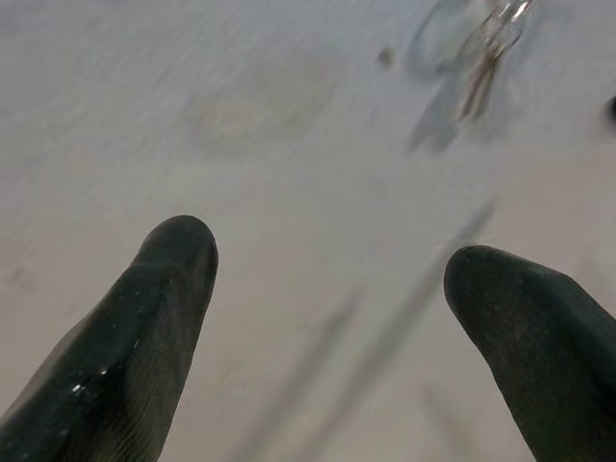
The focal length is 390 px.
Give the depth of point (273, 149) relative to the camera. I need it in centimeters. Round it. I'd estimate 20 centimeters.
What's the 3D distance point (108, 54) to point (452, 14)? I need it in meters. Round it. Roughly 0.16 meters.
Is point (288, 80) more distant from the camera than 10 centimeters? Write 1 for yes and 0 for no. 1
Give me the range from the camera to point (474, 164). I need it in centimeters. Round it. That's 25 centimeters.
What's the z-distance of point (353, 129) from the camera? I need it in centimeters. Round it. Around 21 centimeters.
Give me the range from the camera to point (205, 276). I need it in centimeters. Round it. The depth is 9 centimeters.
